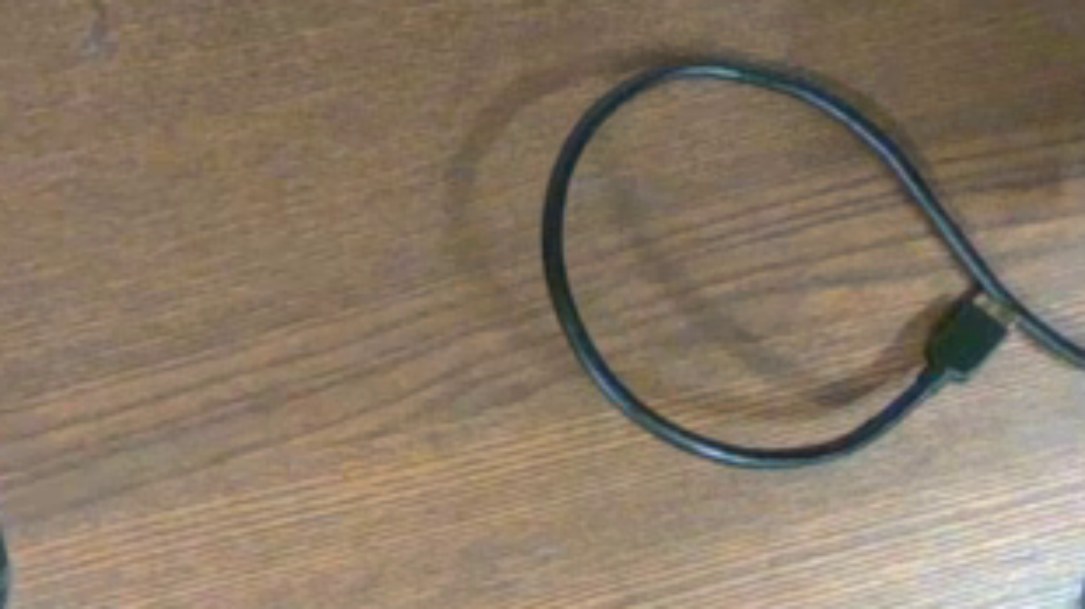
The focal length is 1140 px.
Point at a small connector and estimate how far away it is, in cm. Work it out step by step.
Position in the image: (974, 327)
Edges: (931, 370), (995, 306)
Span in pixels = √((995 − 931)² + (370 − 306)²) = 91 px
Actual span ≈ 2.7 cm
Distance = focal length × actual span / span in pixels = 1140 × 2.7 / 91 = 33.8 cm
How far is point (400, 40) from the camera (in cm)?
33.5
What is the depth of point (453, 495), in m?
0.316
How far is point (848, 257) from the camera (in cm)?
33.8
